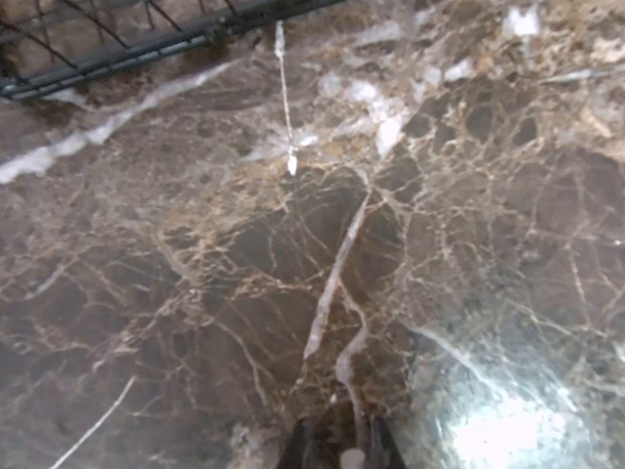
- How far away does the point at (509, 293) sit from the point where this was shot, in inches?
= 3.6
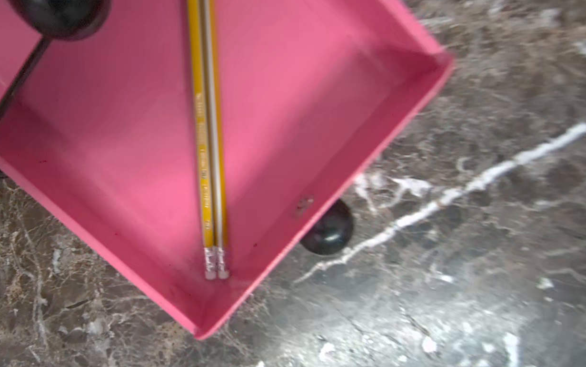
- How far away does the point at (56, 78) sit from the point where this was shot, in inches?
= 6.3
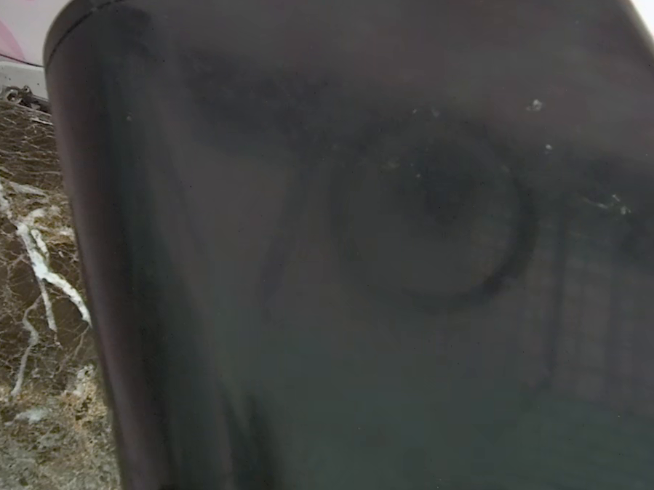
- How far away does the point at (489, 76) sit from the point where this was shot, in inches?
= 5.5
